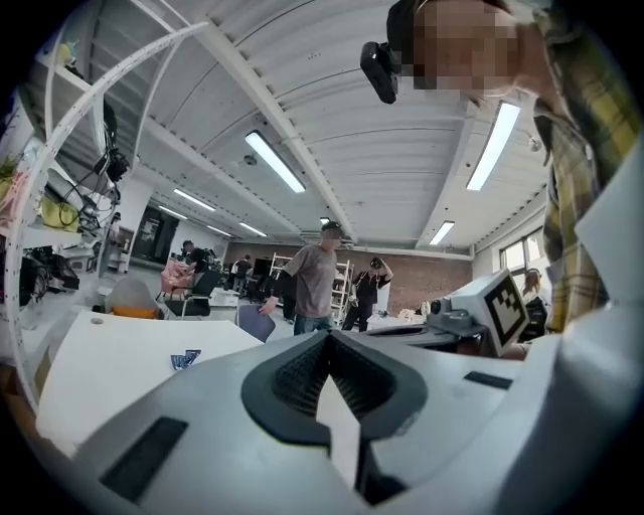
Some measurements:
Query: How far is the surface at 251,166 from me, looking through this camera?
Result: 2.42 metres
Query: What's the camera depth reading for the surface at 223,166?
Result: 2.44 metres
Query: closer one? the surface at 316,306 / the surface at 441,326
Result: the surface at 441,326
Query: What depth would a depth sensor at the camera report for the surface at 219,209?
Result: 4.40 metres
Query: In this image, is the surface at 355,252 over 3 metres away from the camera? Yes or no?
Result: yes
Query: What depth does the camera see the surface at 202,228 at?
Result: 4.89 metres
